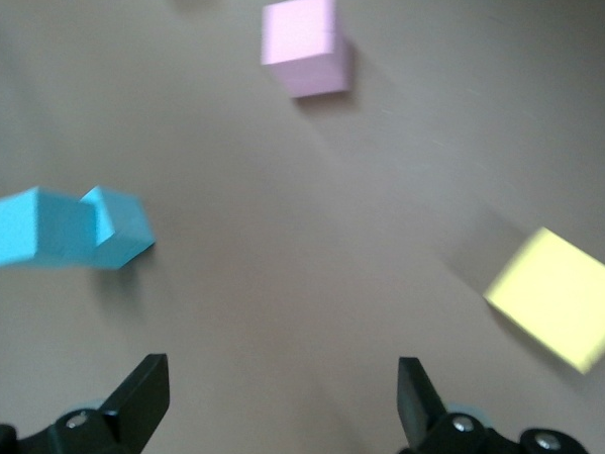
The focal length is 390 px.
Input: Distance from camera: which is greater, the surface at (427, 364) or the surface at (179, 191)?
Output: That's the surface at (179, 191).
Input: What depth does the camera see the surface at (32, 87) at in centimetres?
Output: Maybe 57.6 centimetres.
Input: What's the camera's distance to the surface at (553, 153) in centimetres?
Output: About 30.6 centimetres from the camera.
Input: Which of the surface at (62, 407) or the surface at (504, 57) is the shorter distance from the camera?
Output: The surface at (504, 57), I think.
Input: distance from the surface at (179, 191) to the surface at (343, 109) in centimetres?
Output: Straight line: 20.4 centimetres.
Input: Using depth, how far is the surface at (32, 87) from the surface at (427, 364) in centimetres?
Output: The distance is about 64.5 centimetres.
